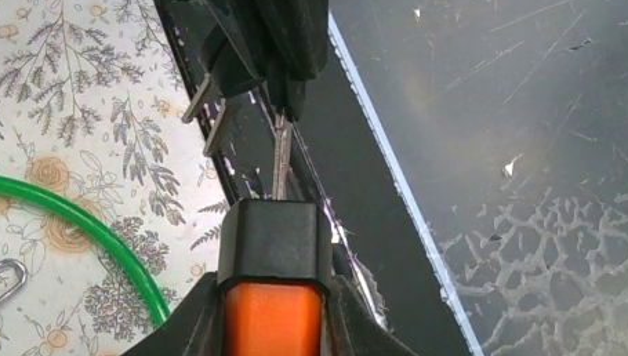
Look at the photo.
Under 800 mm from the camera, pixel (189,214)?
Yes
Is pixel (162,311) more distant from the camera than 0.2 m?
Yes
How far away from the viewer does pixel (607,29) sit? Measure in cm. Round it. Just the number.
57
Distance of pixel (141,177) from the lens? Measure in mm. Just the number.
427
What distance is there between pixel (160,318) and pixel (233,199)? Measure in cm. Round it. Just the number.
10
